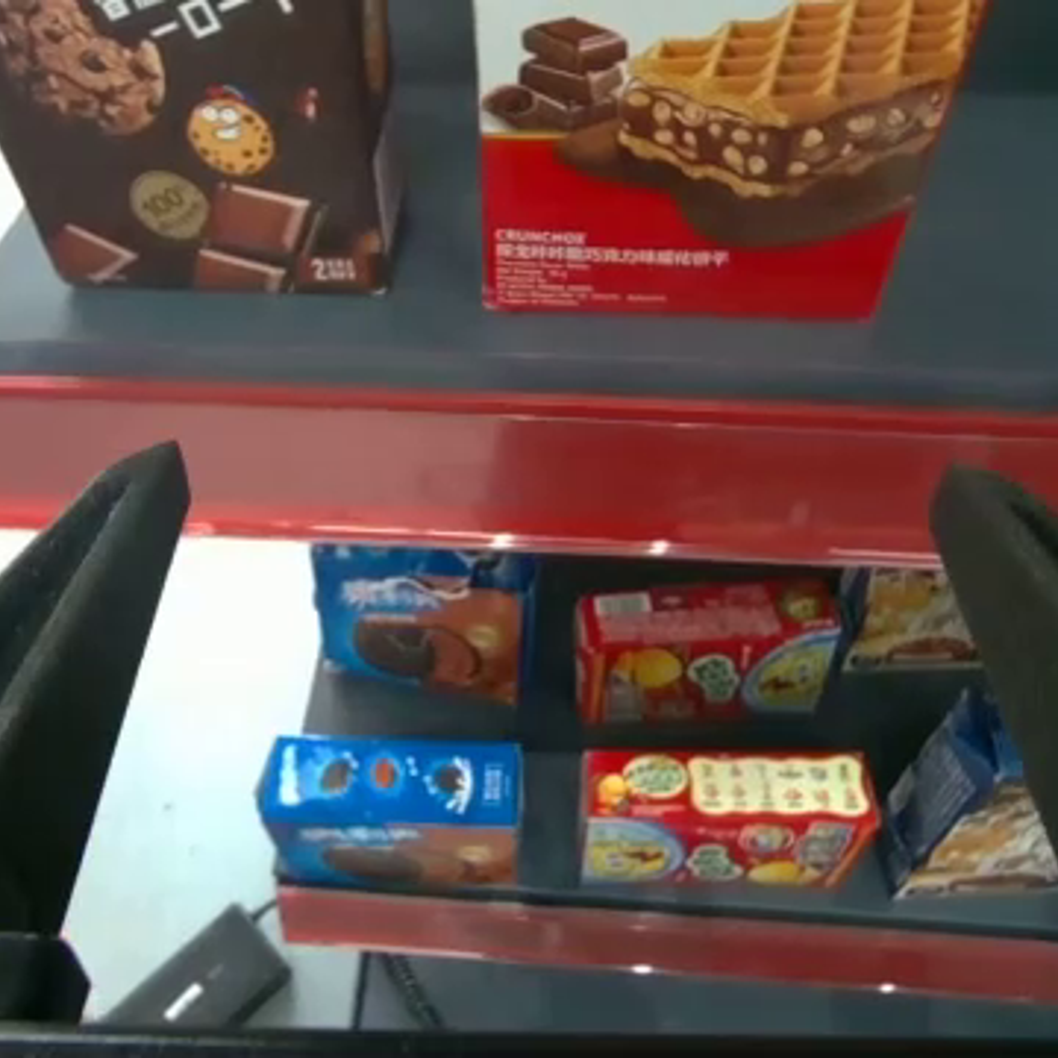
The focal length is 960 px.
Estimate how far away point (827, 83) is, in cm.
19.6
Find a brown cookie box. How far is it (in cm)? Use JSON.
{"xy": [183, 116], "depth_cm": 22.1}
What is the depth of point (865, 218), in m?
0.220
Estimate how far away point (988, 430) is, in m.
0.228
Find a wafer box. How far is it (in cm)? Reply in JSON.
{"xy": [712, 130], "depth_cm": 20.6}
